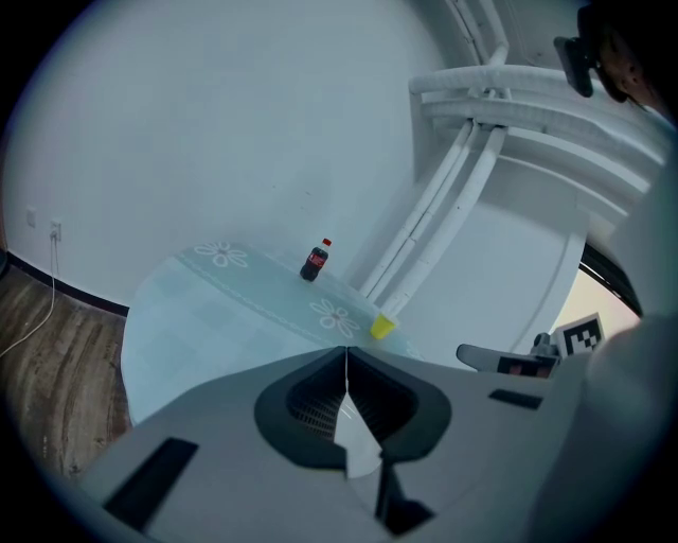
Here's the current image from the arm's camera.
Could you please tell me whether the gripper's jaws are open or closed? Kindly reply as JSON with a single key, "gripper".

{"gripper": "closed"}

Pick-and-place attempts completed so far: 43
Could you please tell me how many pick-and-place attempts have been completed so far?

So far, 43 attempts have been completed.

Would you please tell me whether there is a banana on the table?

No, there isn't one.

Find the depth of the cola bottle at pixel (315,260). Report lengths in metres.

0.536

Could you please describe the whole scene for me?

A gripper with black jaws points towards a table covered with a pale blue-green, flower-patterned cloth, on which stand a dark bottle with a red cap and a small yellow cup-like object. Behind the table are a plain pale wall and several white pipes, and a wood-look floor is visible on the left.

